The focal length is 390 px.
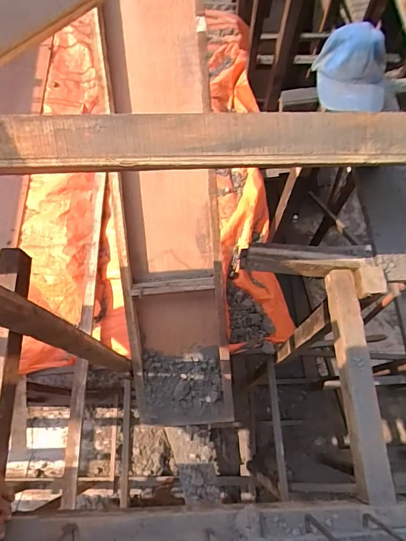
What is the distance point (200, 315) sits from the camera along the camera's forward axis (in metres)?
1.568

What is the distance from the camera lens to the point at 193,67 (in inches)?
54.03

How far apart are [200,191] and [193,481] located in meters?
1.177

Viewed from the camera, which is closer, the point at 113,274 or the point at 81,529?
the point at 81,529

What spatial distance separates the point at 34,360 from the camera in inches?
70.95

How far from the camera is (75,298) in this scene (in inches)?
75.67

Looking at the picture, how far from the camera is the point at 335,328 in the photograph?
2.768 ft

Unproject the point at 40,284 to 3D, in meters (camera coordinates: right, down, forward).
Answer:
(-0.802, 0.071, 1.914)

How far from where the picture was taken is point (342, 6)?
221.2 cm

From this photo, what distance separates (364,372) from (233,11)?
2350 mm

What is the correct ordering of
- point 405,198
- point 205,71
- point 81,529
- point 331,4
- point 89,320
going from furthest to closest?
1. point 331,4
2. point 89,320
3. point 205,71
4. point 405,198
5. point 81,529

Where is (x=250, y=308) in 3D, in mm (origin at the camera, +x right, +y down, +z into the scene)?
(231, 185, 1873)

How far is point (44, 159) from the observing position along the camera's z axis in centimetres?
53.7

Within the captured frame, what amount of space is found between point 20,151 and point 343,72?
0.667m

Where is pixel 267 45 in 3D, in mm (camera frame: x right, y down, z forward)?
(344, -1207, 2079)

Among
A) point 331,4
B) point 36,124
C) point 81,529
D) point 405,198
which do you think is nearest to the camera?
point 36,124

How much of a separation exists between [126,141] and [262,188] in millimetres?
1583

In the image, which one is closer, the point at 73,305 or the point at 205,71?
the point at 205,71

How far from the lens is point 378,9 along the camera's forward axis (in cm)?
174.8

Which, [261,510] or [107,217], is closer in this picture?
[261,510]

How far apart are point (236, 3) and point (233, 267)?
61.16 inches

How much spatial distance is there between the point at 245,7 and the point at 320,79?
1.760 m

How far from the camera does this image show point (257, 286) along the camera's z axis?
1.906 m
